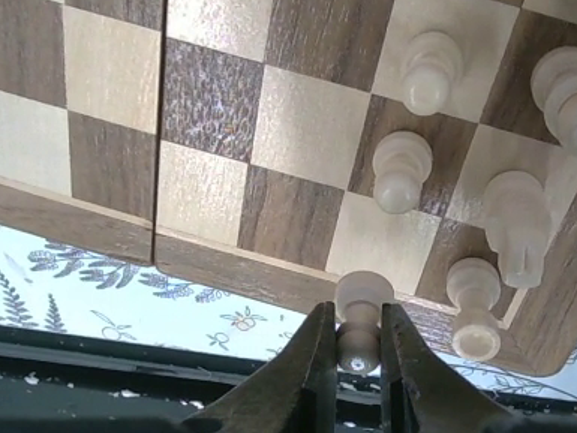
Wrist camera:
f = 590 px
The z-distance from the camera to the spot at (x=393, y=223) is 0.176 meters.
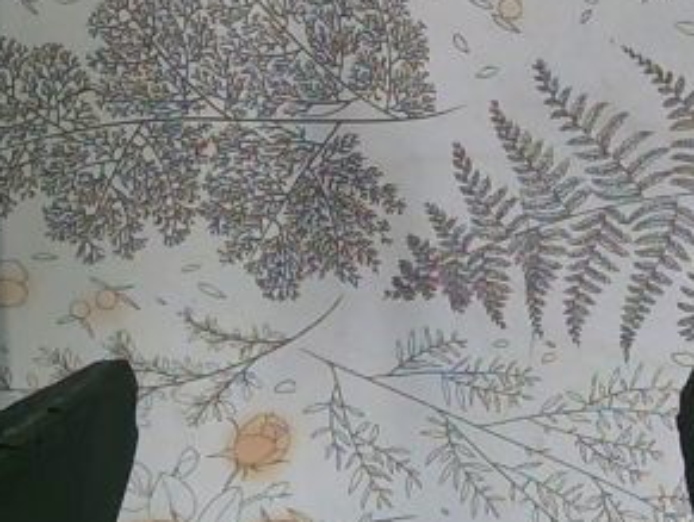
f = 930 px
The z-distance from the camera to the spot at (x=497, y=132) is 0.295 meters.
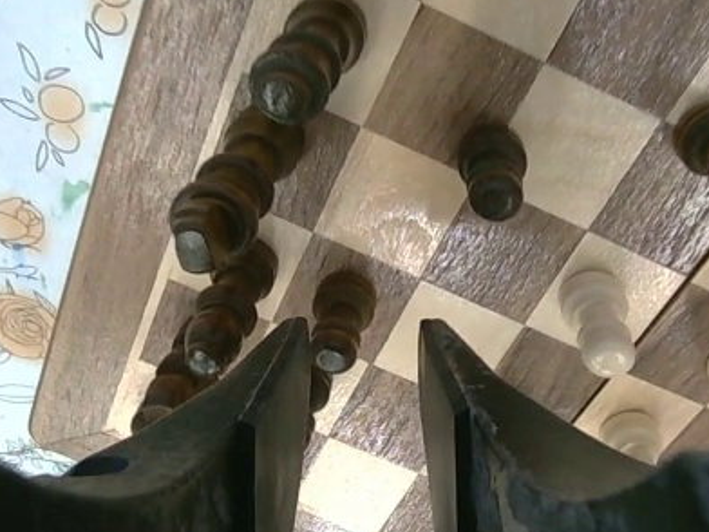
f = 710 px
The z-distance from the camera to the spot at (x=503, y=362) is 0.191 meters.
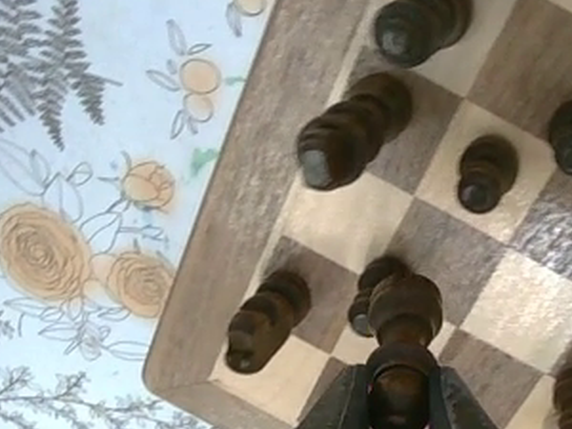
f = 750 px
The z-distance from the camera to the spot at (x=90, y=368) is 0.306 meters.
